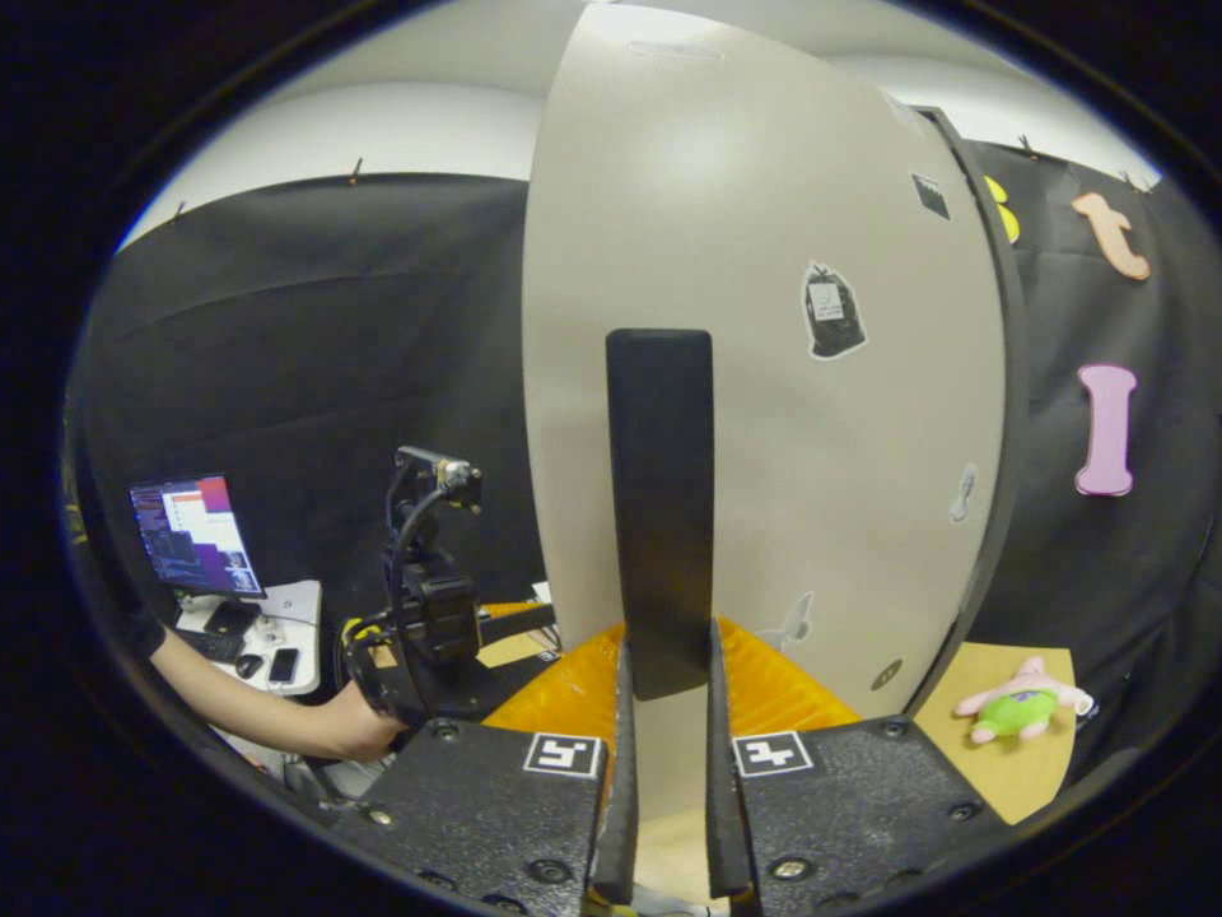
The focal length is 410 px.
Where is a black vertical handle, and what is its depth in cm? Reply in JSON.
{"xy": [660, 361], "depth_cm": 11.4}
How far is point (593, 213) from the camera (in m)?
0.123
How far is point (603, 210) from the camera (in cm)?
12.4
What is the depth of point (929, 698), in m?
0.444
